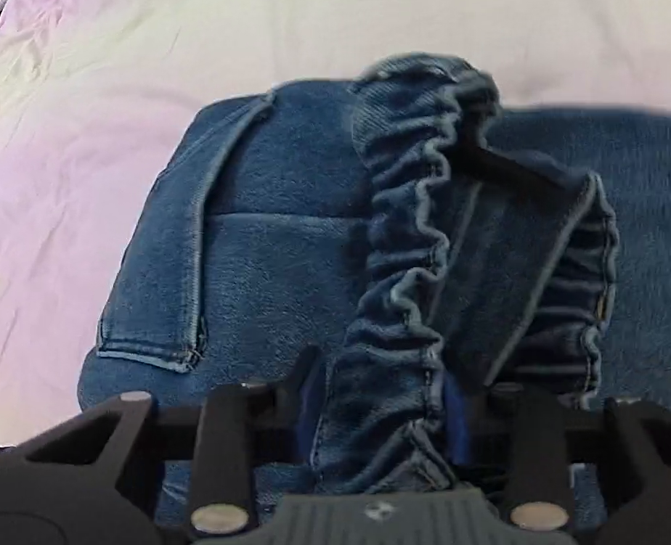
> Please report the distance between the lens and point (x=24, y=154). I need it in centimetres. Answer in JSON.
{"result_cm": 52.7}
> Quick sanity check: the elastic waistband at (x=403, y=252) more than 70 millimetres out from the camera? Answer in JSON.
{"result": true}
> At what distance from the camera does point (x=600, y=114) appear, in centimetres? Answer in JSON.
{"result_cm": 21.6}
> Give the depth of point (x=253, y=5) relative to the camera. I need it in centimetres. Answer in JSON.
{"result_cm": 39.3}
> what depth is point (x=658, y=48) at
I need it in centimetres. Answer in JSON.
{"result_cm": 21.4}
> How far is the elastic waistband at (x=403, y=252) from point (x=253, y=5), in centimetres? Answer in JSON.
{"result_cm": 33.8}
